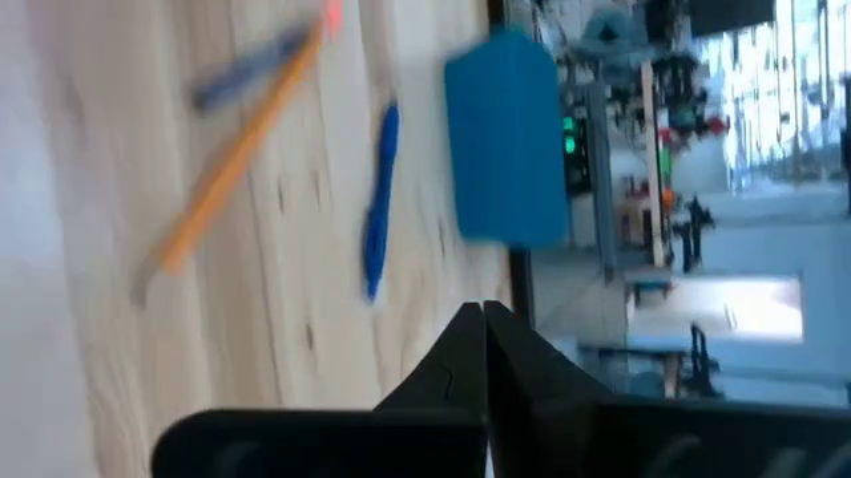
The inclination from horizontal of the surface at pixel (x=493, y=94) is 85°.
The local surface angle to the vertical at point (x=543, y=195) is 24°.
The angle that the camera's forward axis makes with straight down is 58°.
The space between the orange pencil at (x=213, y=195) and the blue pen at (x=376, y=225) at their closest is 6.4 cm.
